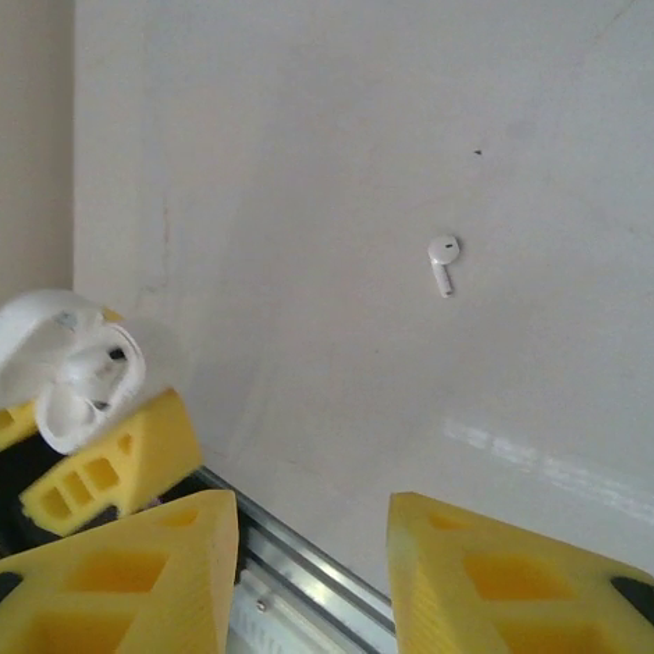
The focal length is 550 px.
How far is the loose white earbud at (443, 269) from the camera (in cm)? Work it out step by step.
Real span ~ 3.3 cm
Opposite edges: (443, 235), (443, 297)
Span in pixels = 297 - 235 = 62 px
Distance from the camera = focal length * real span / span in pixels = 550 * 3.3 / 62 = 29.3 cm
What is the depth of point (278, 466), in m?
0.418
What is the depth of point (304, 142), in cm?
36.5
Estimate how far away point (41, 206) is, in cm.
66.3
